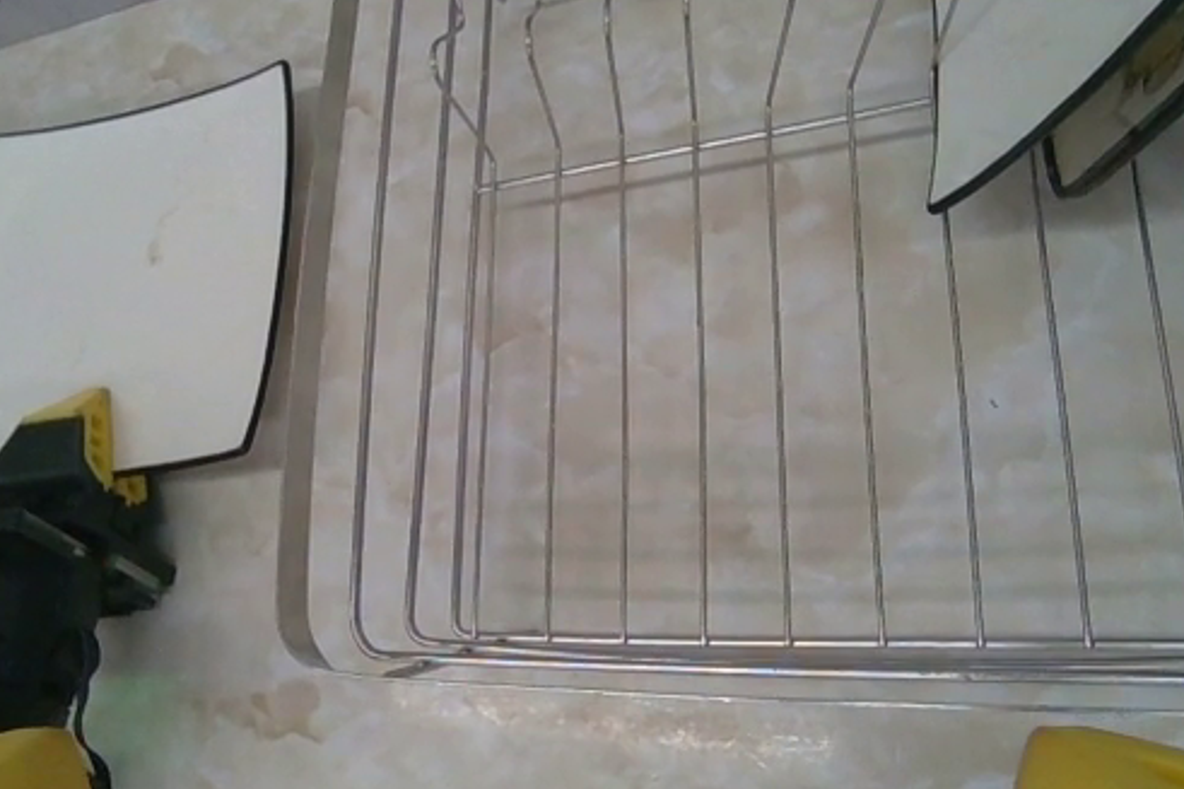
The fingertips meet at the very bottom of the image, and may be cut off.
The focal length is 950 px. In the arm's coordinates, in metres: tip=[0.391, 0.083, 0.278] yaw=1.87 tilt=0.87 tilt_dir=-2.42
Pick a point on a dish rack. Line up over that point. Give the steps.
Dish rack: at (666, 408)
Where the gripper would land: (886, 742)
Gap right in the image ≈ -0.071 m
Gap up in the image ≈ 0.129 m
Image right, in the arm's axes = (cos(yaw), sin(yaw)) = (cos(1.87), sin(1.87)) = (-0.295, 0.956)
Image up, in the arm's axes = (-sin(yaw), cos(yaw)) = (-0.956, -0.295)
Move = gap right × image right + gap up × image up = -0.071 × (-0.295, 0.956) + 0.129 × (-0.956, -0.295) = (-0.102, -0.106) m
New position = tip + move = (0.391, 0.083) + (-0.102, -0.106) = (0.289, -0.023) m
Length of the move = √((-0.102)² + (-0.106)²) = 0.147 m
Lined up before moving (within 0.02 m)? 0.147 ≥ 0.02, so no
